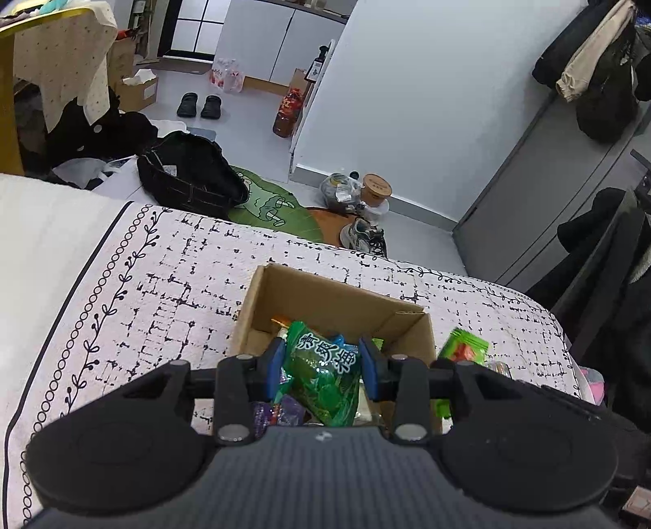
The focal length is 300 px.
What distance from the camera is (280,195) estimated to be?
1204mm

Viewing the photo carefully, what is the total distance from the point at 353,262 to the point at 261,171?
1.037 metres

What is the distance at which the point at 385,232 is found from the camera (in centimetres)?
132.3

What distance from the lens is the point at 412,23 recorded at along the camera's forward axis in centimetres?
80.8

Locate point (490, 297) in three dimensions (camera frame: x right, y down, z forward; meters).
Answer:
(0.285, 0.043, 0.455)

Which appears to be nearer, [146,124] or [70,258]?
[70,258]

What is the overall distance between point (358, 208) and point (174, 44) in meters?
2.497

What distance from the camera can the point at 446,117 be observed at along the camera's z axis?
43.18 inches

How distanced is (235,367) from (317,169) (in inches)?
52.28

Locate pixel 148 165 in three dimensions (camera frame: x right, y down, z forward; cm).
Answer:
(-50.6, -30.9, 73.5)

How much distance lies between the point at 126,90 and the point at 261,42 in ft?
3.592

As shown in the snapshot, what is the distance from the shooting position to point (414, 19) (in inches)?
31.29

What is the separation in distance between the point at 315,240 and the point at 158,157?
615 mm

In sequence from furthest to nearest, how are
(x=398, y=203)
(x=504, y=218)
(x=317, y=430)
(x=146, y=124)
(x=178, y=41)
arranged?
1. (x=178, y=41)
2. (x=398, y=203)
3. (x=504, y=218)
4. (x=146, y=124)
5. (x=317, y=430)

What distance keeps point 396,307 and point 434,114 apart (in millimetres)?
1163

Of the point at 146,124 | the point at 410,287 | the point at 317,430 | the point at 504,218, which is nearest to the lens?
the point at 317,430

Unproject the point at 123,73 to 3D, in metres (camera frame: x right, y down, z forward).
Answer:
(-1.099, -1.093, 1.119)

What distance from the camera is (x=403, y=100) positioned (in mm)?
1065

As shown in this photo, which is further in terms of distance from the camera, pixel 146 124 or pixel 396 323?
pixel 146 124

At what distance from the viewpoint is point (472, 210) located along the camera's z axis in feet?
4.659

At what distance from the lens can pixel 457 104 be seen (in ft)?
3.431

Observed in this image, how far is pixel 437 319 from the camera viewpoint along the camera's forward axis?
379mm

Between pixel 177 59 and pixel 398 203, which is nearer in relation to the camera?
pixel 398 203
